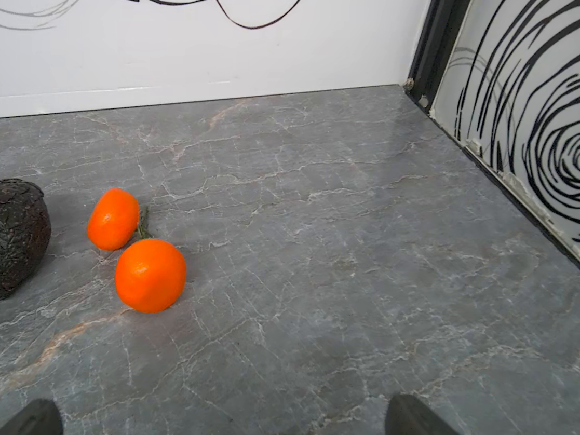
1. Work out how far pixel (493, 417) is from the camera's viewpoint. Report lengths in centimeters. Use a full sentence.
The z-distance from the camera to pixel (493, 417) is 19.7 cm.
2. Work out how far pixel (137, 166) is from the camera's viewpoint. Report lengths in centimeters. Use a full sentence.
The z-distance from the camera to pixel (137, 166) is 31.6 cm.
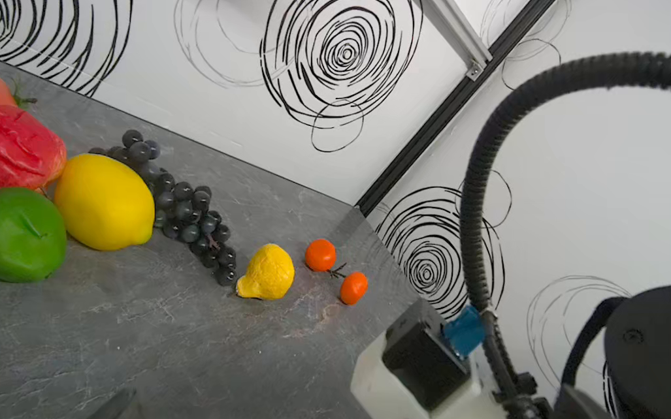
3. Work out how far pixel (134, 10) is from the camera's viewpoint. Report lengths in centimeters. Use a full sentence.
The z-distance from the camera to pixel (134, 10) is 55.6 cm.
4. Work out how far pixel (85, 331) is from the camera's viewpoint. Report lengths in centimeters. Use a full sentence.
The z-distance from the camera to pixel (85, 331) is 33.1 cm.
